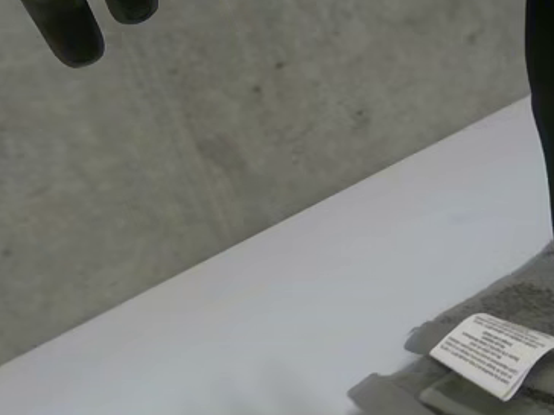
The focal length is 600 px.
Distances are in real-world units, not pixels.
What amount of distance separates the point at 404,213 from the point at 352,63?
24.0 cm

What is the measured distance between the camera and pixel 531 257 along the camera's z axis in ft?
1.303

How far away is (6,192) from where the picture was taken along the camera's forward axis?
0.602 meters

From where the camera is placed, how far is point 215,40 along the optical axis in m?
0.661

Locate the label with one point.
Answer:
(493, 351)

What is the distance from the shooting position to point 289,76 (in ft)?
2.288

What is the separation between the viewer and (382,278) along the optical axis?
45.6 centimetres

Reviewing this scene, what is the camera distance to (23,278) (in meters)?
0.615

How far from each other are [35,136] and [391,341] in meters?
0.420

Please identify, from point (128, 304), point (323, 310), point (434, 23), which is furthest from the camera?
point (434, 23)

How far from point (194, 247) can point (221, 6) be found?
0.267 metres

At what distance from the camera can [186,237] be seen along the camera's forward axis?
672 millimetres

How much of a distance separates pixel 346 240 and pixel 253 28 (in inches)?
10.89

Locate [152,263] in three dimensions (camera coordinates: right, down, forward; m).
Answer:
(-0.134, 0.061, 0.662)

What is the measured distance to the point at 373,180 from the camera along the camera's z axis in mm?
721

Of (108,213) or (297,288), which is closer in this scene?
(297,288)

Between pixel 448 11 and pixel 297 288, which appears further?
pixel 448 11

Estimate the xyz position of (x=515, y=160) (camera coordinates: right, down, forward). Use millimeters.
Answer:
(242, -48, 592)
